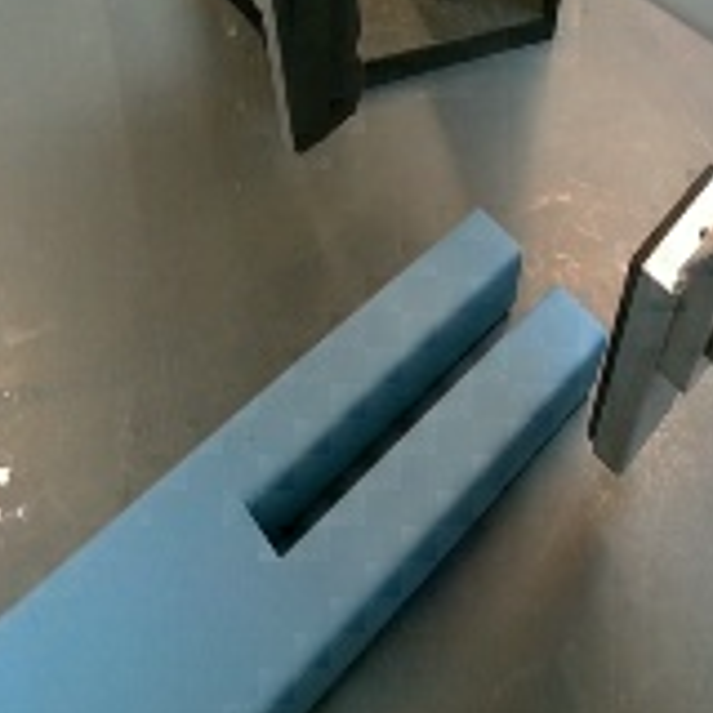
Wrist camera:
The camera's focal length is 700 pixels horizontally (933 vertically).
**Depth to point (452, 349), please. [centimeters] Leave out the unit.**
15.2

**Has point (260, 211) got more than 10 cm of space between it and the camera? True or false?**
true

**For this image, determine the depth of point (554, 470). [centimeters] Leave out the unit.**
14.5

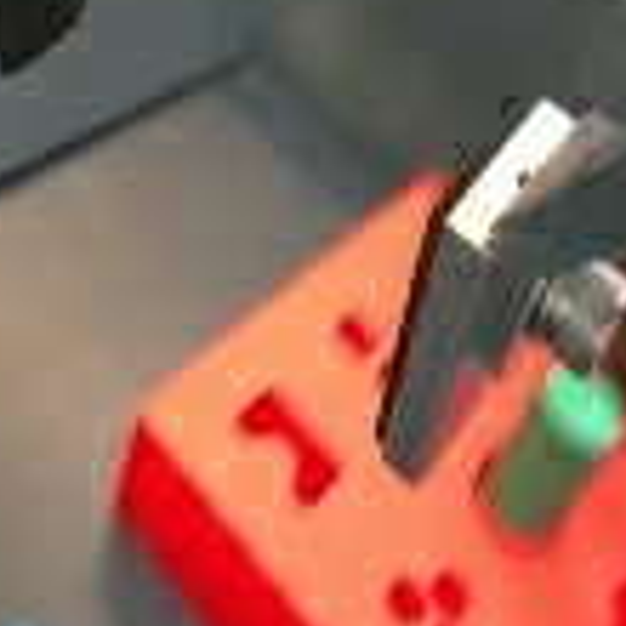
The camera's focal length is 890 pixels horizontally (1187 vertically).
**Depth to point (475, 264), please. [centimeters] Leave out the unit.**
11.0

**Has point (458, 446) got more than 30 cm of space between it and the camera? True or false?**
true

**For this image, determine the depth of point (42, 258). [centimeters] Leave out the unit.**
44.4

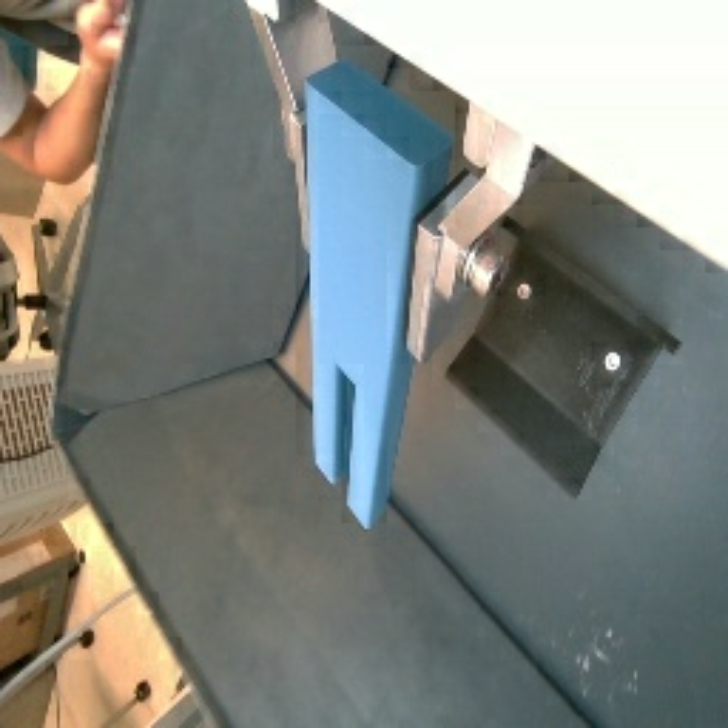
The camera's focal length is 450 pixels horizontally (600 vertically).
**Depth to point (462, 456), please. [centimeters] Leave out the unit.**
40.3

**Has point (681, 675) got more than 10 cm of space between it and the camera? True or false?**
true

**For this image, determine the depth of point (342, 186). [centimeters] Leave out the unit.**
12.0

